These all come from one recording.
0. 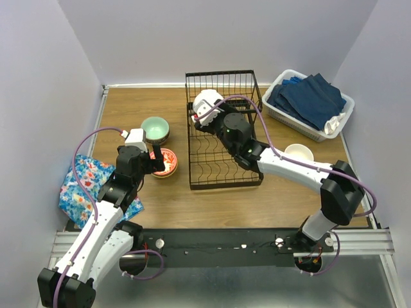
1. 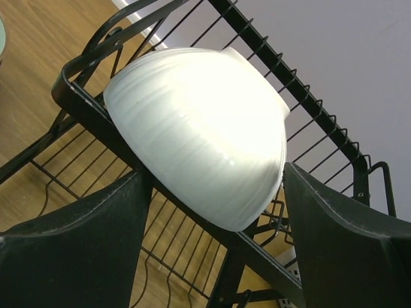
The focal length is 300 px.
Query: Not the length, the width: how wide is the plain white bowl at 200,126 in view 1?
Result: 9.3 cm.
